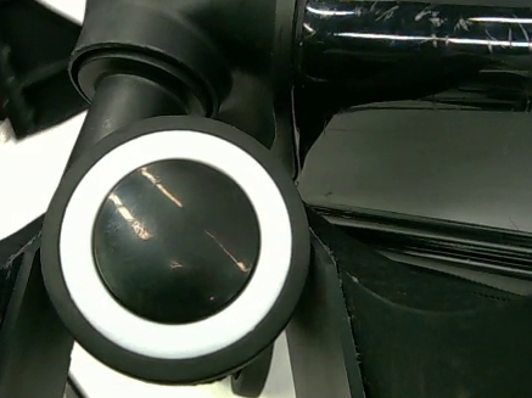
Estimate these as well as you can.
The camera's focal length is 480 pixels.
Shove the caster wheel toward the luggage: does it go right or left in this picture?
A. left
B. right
B
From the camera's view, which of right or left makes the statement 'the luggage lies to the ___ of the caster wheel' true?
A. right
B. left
A
